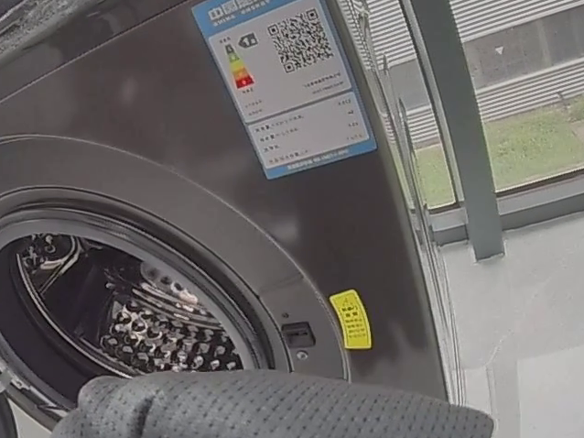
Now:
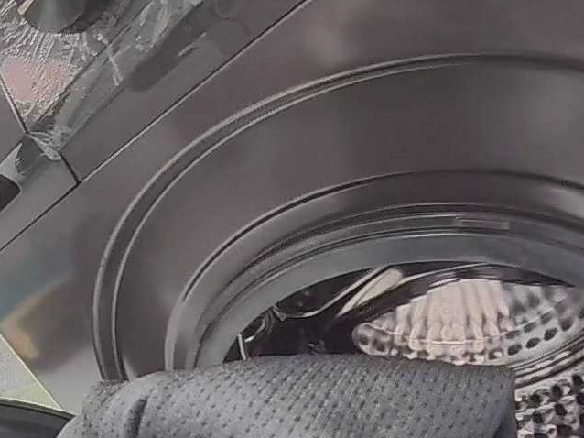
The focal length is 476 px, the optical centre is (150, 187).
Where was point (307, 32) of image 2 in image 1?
[18, 109]
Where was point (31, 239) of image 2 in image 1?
out of view
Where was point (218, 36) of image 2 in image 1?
out of view
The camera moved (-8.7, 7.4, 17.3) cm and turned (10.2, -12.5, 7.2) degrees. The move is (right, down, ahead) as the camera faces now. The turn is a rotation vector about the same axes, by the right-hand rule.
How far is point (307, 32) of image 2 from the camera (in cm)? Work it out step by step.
In image 1: (18, 109)
Lens distortion: too large to triangulate
Depth by eye ≈ 17.4 cm
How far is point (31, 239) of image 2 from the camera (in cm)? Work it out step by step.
In image 1: out of view, so can't triangulate
Depth by eye ≈ 31.7 cm
